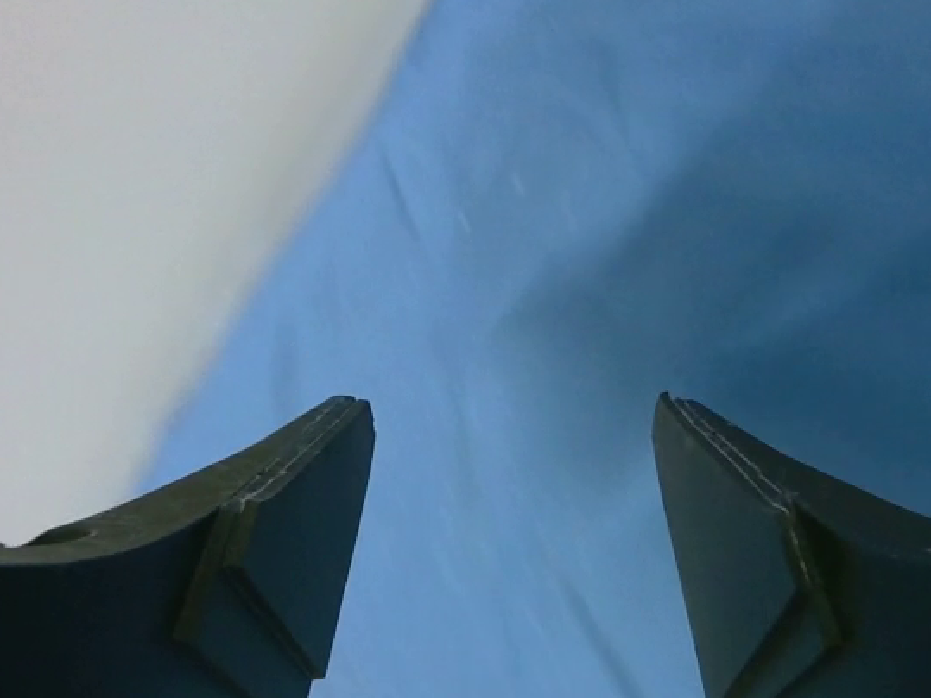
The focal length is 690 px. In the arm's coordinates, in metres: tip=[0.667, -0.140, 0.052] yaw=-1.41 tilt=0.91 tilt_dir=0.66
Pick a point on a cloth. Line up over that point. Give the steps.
Cloth: pixel (707, 164)
Going straight down, the gripper lands at: (559, 389)
Error right in the picture ≈ 0.036 m
Error up in the picture ≈ 0.054 m
Picture right, in the arm's axes = (cos(yaw), sin(yaw)) = (cos(-1.41), sin(-1.41)) = (0.160, -0.987)
Picture up, in the arm's axes = (-sin(yaw), cos(yaw)) = (0.987, 0.160)
Move = error right × picture right + error up × picture up = 0.036 × (0.160, -0.987) + 0.054 × (0.987, 0.160) = (0.059, -0.027) m
Target = tip + move = (0.667, -0.140) + (0.059, -0.027) = (0.726, -0.167) m
Length of the move = √(0.059² + (-0.027)²) = 0.065 m
Lined up already (within 0.02 m)? 0.065 ≥ 0.02, so no
